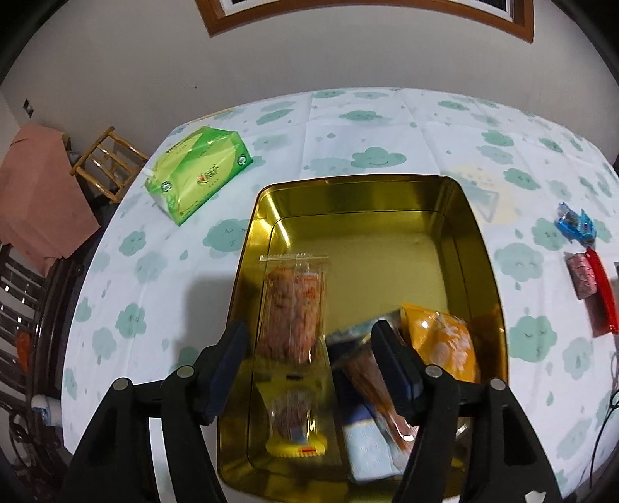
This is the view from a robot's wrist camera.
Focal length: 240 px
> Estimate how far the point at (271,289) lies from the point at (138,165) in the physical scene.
159.4 cm.
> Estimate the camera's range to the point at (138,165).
116.1 cm.
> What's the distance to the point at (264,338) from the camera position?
16.3 cm.
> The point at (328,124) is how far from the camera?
32.0 cm.
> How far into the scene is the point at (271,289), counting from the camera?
18.0 cm.
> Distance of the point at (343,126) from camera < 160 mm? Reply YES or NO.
NO.
